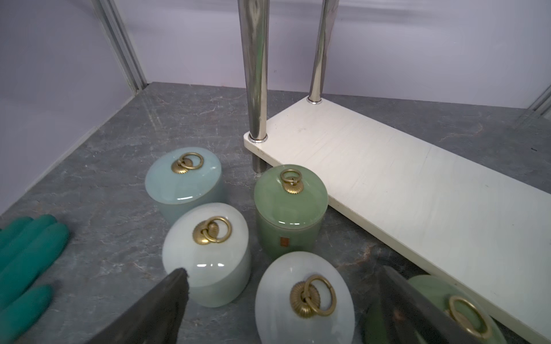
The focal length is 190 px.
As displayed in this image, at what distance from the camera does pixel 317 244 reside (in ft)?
0.84

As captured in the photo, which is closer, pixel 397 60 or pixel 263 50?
pixel 263 50

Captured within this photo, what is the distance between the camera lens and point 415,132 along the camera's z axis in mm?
440

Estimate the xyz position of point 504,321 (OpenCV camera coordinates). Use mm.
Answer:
(199, 122, 166)

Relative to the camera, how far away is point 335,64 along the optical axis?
1.722 feet

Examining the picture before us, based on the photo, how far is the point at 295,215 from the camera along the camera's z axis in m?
0.19

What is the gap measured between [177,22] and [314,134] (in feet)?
1.50

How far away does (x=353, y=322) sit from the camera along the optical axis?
0.14 metres

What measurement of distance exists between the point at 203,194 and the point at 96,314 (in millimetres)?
157

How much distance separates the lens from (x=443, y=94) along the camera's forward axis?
55.7 cm

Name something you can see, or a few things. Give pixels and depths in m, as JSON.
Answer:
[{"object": "pale white canister", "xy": [209, 250], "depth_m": 0.160}]

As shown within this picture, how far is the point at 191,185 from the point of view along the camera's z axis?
0.20 m

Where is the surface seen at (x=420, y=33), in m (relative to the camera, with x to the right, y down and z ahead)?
(0.362, -0.324, 0.471)

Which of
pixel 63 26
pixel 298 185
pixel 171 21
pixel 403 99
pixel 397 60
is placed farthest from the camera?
pixel 403 99

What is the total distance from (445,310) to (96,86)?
69.0 cm

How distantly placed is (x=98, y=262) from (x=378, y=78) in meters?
0.69

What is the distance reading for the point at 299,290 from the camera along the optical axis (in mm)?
141

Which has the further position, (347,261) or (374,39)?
(374,39)
